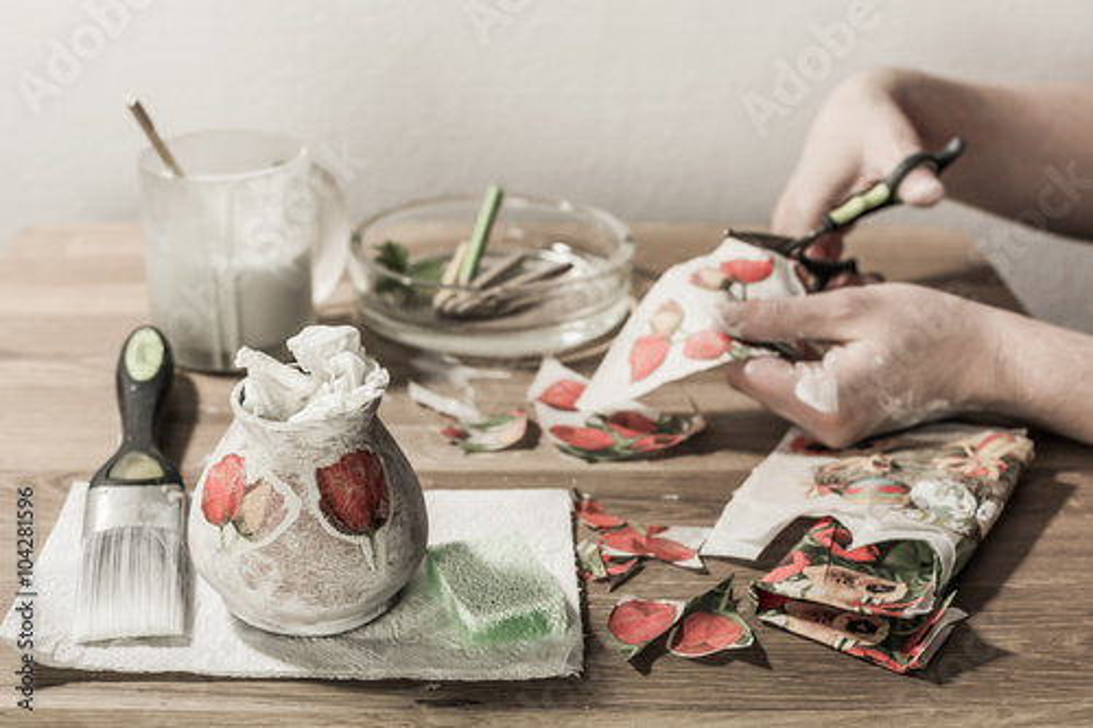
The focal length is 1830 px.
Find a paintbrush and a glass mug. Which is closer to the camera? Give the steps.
Paintbrush: pixel (136, 514), depth ≈ 86.8 cm
Glass mug: pixel (239, 243), depth ≈ 102.1 cm
Depths: 86.8 < 102.1
Answer: paintbrush
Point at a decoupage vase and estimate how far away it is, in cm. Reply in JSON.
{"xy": [307, 521], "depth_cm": 78.3}
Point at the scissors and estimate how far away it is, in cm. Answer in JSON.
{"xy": [851, 215], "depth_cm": 106.8}
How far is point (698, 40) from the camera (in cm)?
128.9
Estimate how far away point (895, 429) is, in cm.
99.1
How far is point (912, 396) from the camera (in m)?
0.98
